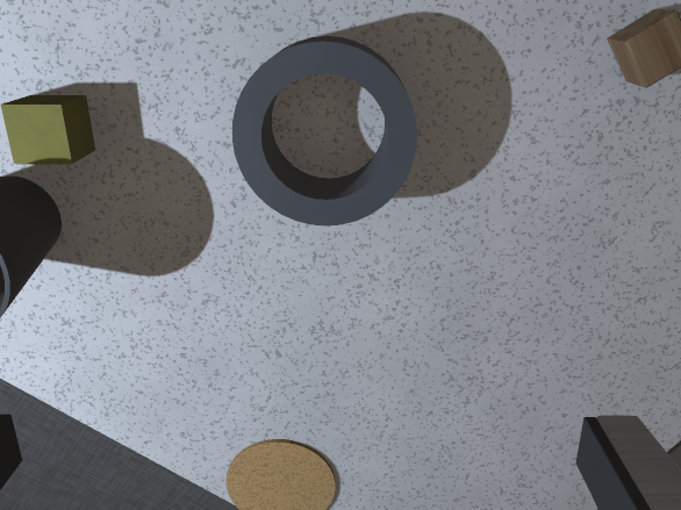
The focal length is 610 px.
[request] Is the coaster at pixel (280,482) out past 10 inches from the camera? Reply YES or NO.
[reply] YES
[request] Could you estimate how far the cup at pixel (14,239) is from the camera in inches? Leave out the unit.
[reply] 14.4
[request] Q: distance between the cup at pixel (14,239) and the block at pixel (49,129) in inches? Leave out the unit.
[reply] 2.8
[request] what depth is the block at pixel (49,129) at
Use inches. Leave out the unit.
[reply] 14.8
